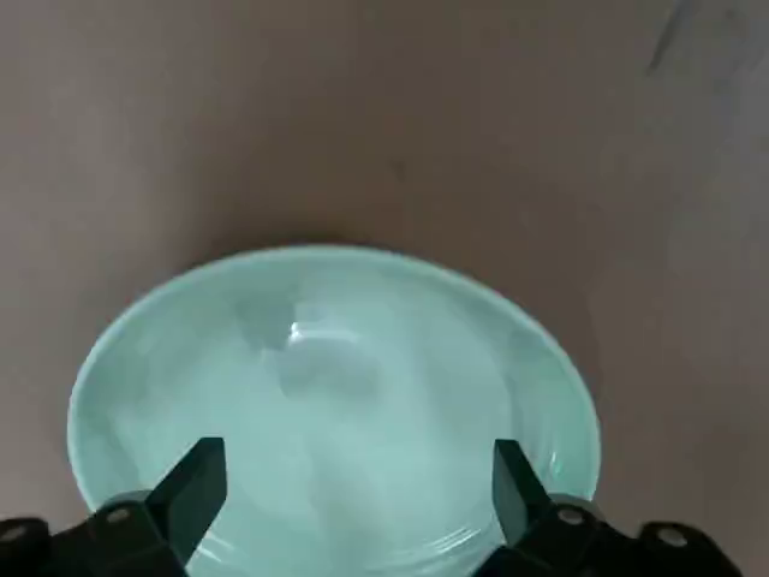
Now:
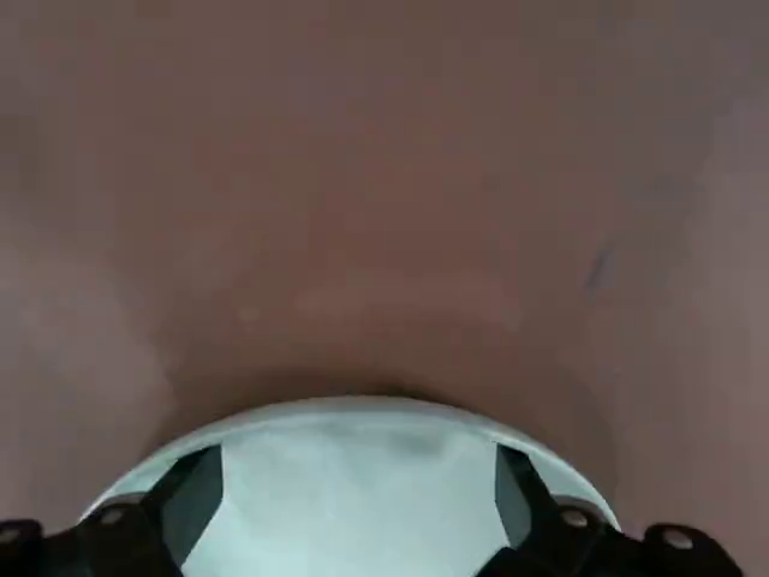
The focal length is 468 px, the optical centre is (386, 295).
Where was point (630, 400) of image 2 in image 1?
[688, 208]
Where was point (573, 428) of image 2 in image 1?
[625, 237]
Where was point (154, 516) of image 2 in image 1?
on the gripper
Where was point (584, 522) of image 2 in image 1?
on the gripper
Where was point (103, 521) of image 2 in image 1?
on the gripper
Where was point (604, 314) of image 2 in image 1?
[674, 90]
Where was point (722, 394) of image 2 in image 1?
out of view
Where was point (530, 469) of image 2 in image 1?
on the gripper
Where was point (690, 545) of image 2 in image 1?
on the gripper
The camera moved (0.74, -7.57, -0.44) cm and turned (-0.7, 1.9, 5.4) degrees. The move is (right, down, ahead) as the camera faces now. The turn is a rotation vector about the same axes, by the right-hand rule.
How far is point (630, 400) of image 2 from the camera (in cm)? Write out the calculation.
Same point in image 1: (688, 208)
Lens distortion: small
Corrected for the turn = (688, 208) rotated by (0.7, -1.9, -5.4) degrees = (658, 177)
Disparity in y = 177 − 400 = -223 px
Pixels from centre = 177 − 295 = -118 px
Depth = (focal length × move down − pixels from centre × move ahead) / disparity = (468 × (-7.57) − (-118) × (-0.44)) / (-223) = (-3542.76 − 51.92) / (-223) = -3594.68 / (-223) = 16.1 cm
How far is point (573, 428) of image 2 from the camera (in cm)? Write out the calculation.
Same point in image 1: (625, 237)
Lens distortion: small
Corrected for the turn = (625, 237) rotated by (0.7, -1.9, -5.4) degrees = (600, 211)
Disparity in y = 211 − 428 = -217 px
Pixels from centre = 211 − 295 = -84 px
Depth = (focal length × move down − pixels from centre × move ahead) / disparity = (468 × (-7.57) − (-84) × (-0.44)) / (-217) = (-3542.76 − 36.96) / (-217) = -3579.72 / (-217) = 16.5 cm
